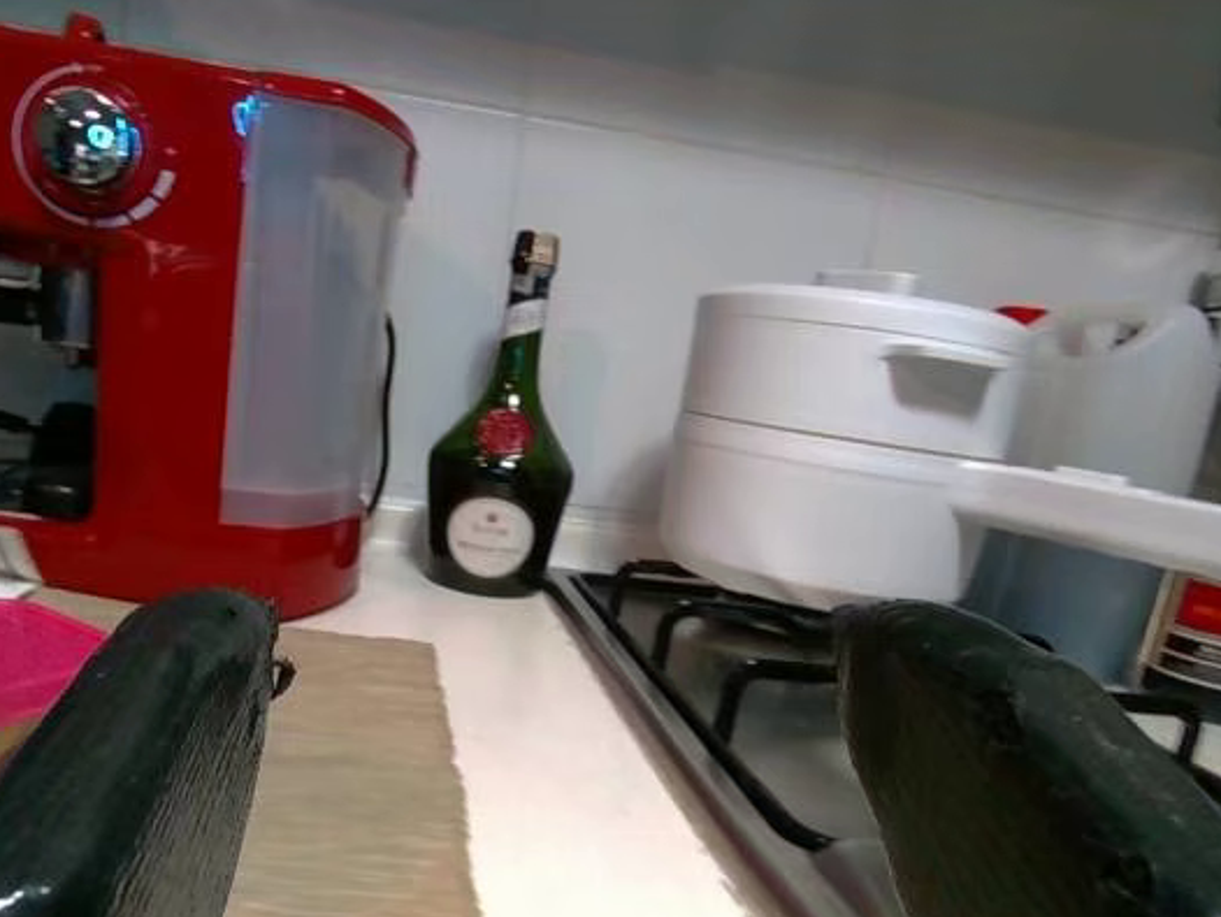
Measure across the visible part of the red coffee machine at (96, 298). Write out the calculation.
True size ≈ 26.2 cm
Edge pixels: (57, 583), (131, 50)
Size in pixels = sqrt((131 - 57)^2 + (583 - 50)^2) = 538 px
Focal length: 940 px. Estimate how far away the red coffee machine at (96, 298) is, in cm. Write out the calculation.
Depth = focal length * true size / size in pixels = 940 * 26.2 / 538 = 45.8 cm
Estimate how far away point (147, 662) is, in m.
0.07
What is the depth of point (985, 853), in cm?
7.2
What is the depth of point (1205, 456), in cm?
60.6
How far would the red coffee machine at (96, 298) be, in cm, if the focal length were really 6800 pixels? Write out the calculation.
Depth = focal length * true size / size in pixels = 6800 * 26.2 / 538 = 331.2 cm
